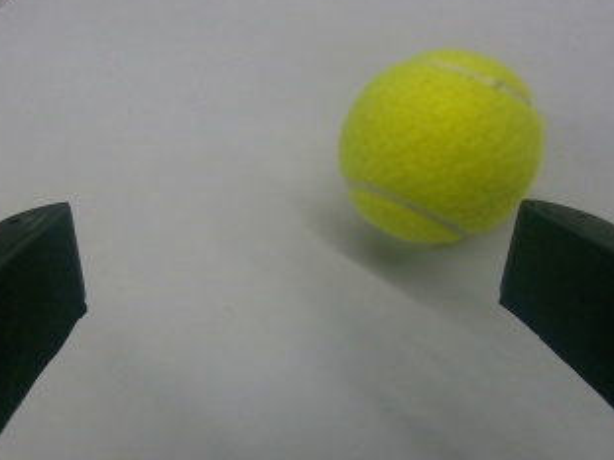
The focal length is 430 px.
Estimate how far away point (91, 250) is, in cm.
20.9
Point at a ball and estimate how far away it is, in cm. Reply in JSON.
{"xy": [441, 144], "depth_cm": 12.2}
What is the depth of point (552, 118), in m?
0.182
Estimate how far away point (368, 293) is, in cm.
16.8
